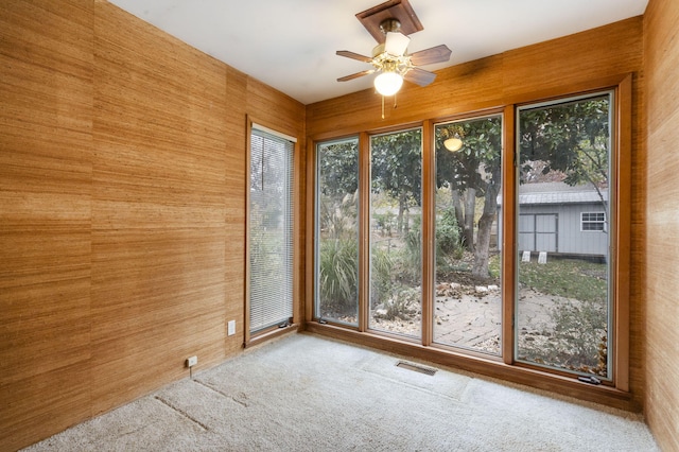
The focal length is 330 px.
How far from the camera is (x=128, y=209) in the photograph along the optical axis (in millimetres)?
2316

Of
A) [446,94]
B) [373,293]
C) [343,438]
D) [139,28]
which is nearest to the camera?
[343,438]

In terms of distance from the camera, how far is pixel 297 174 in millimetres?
3822

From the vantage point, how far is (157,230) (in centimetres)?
249

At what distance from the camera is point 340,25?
2414 millimetres

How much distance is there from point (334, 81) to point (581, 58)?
2.07m

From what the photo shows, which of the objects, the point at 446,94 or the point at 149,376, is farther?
the point at 446,94

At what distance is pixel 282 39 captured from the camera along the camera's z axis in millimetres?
2609

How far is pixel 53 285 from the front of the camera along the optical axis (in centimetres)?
196

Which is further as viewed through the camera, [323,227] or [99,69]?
[323,227]

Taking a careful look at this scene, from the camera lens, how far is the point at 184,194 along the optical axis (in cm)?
266

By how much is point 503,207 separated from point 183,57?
115 inches

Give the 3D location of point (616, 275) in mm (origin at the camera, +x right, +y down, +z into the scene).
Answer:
(1982, 352, 2340)

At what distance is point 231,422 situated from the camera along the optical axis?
2.12 metres

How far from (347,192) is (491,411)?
7.91 feet

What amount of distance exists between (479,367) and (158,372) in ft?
8.55

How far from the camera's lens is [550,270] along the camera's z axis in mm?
2643

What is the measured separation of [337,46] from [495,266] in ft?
7.55

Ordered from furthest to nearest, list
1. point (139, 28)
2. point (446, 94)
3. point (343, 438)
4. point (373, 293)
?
point (373, 293) → point (446, 94) → point (139, 28) → point (343, 438)

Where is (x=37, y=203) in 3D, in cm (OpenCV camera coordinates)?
(-174, -13, 189)

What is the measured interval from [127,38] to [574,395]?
13.6 ft

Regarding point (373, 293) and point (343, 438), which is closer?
point (343, 438)

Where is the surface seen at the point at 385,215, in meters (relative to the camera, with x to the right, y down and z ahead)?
(0.49, -0.11, 3.50)
